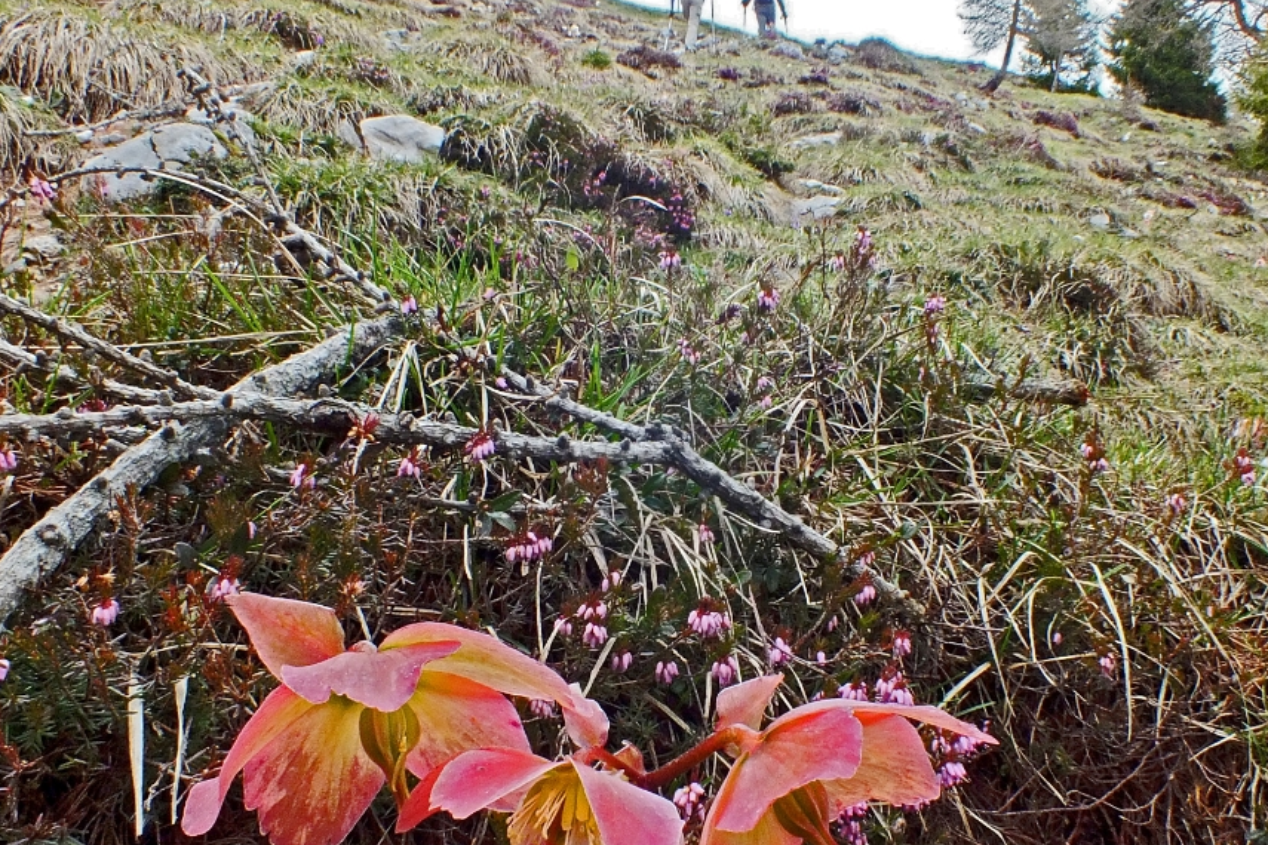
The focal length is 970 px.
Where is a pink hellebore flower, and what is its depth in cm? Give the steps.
Position in the image: (367, 718)
Edge pixels: (192, 789), (553, 672)
Apparent span = √((553 − 192)² + (789 − 672)²) = 379 px
Physical span ≈ 7.2 cm
Distance from the camera = focal length × physical span ÷ apparent span = 970 × 7.2 ÷ 379 = 18.4 cm
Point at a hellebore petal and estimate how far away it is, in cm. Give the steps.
Position in the image: (507, 673)
Edge pixels: (395, 630), (610, 725)
Apparent span = √((610 − 395)² + (725 − 630)²) = 235 px
Physical span ≈ 4.3 cm
Distance from the camera = focal length × physical span ÷ apparent span = 970 × 4.3 ÷ 235 = 17.7 cm
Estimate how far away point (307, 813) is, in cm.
18.4
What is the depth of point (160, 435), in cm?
29.2
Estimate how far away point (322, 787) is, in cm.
18.6
